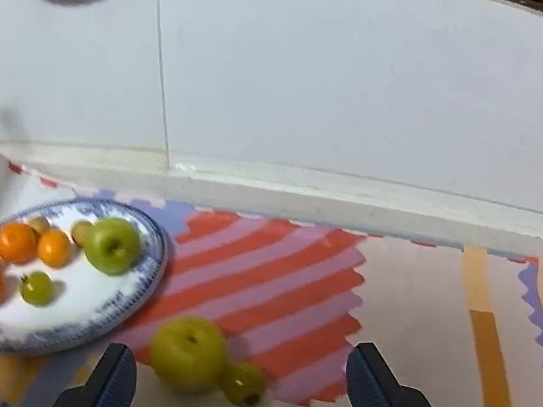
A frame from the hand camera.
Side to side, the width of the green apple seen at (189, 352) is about 46 mm.
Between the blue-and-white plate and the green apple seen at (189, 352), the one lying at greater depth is the blue-and-white plate.
